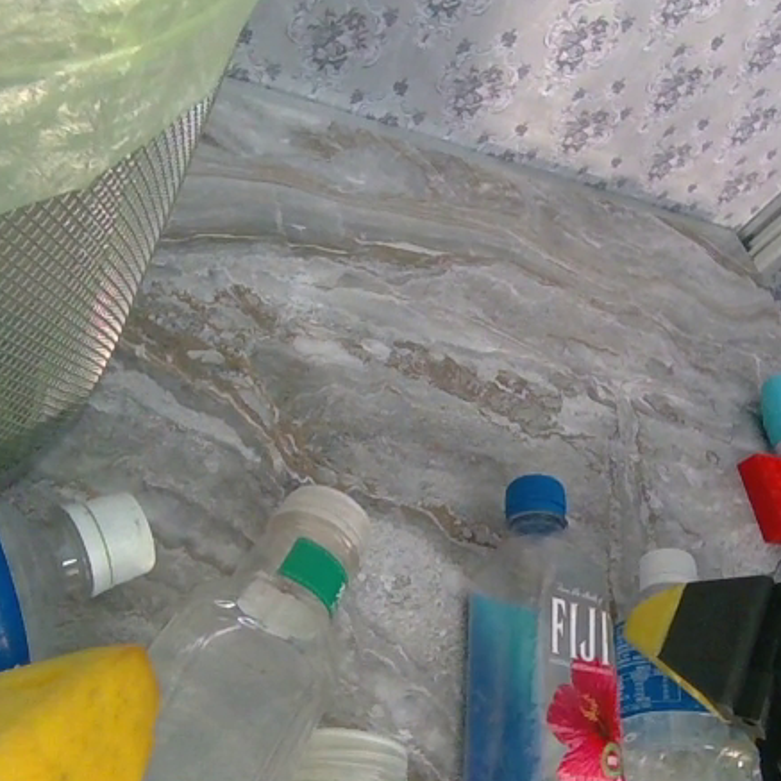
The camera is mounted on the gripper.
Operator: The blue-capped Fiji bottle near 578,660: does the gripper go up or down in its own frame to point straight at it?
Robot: down
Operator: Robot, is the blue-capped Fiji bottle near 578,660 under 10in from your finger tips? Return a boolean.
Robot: true
